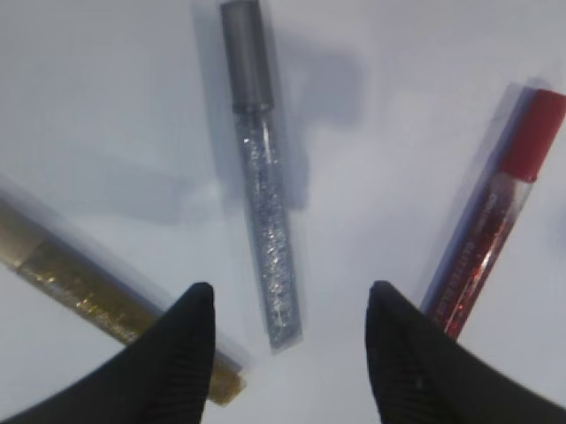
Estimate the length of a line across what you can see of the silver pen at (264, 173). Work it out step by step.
Actual size ≈ 1.3 cm
Edge pixels: (244, 176), (281, 171)
Apparent size = √((281 - 244)² + (176 - 171)²) = 37 px
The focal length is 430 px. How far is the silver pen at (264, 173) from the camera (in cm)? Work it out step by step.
Distance = focal length · actual size / apparent size = 430 · 1.3 / 37 = 15.1 cm
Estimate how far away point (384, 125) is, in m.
0.159
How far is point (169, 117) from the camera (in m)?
0.146
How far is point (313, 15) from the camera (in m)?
0.142
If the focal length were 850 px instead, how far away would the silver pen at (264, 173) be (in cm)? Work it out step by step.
Distance = focal length · actual size / apparent size = 850 · 1.3 / 37 = 29.9 cm
